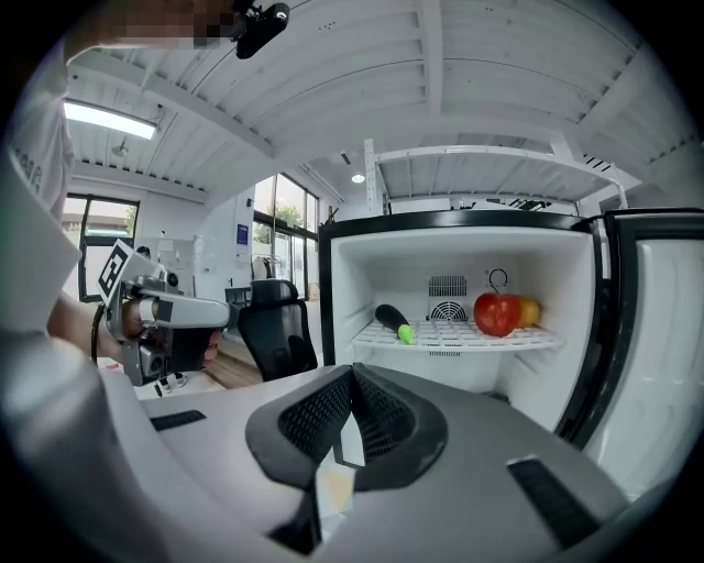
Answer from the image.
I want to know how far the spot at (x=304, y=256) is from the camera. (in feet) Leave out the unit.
18.8
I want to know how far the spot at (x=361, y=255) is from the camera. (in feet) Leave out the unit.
0.9
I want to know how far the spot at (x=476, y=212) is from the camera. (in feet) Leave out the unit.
0.5
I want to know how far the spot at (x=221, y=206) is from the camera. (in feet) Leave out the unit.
8.8
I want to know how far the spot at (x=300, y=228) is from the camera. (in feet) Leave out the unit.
17.8
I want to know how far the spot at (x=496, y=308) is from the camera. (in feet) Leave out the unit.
0.7
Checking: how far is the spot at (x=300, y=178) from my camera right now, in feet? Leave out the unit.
16.0
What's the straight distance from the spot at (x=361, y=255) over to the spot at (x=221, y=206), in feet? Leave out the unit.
12.6
